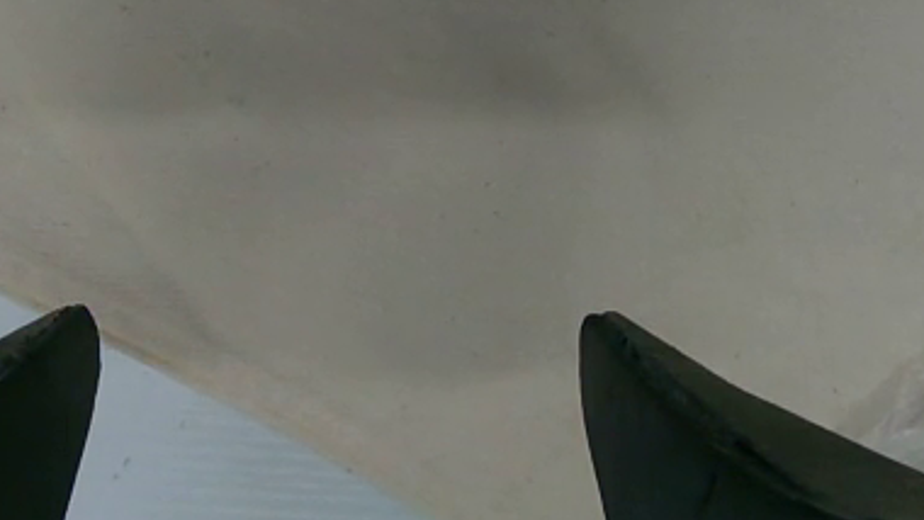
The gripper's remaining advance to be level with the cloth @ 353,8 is 0.07 meters.
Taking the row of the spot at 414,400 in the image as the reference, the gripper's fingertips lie above it.
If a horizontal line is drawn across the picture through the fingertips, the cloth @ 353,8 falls above it.
